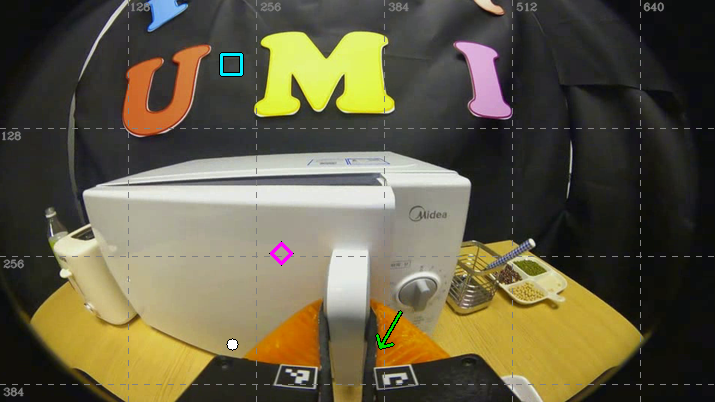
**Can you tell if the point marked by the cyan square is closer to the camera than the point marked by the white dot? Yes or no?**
no

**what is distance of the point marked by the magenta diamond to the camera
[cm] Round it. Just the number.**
13

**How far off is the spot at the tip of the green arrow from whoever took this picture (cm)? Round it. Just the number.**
9

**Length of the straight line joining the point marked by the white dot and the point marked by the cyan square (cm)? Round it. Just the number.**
66

